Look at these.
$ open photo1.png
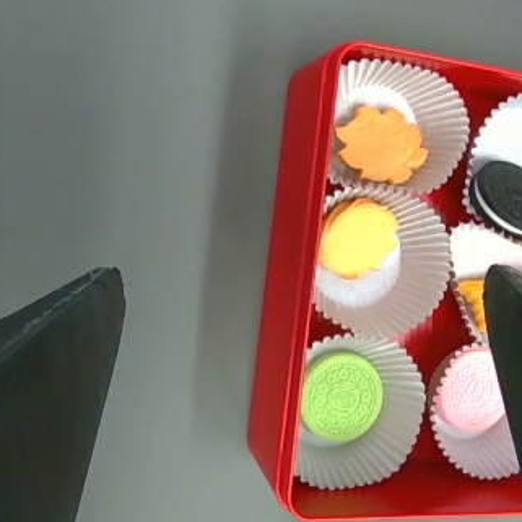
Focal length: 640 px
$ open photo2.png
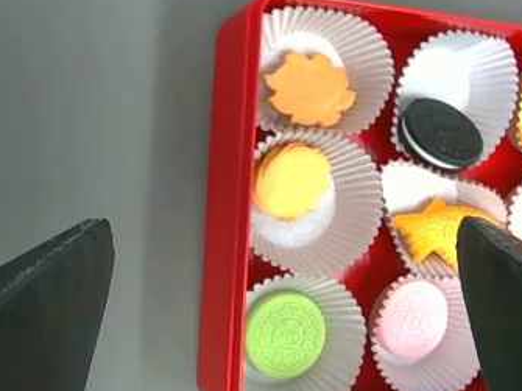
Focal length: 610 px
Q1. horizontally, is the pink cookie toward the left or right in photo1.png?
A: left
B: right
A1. B: right

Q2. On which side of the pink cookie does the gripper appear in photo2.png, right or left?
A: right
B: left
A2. B: left

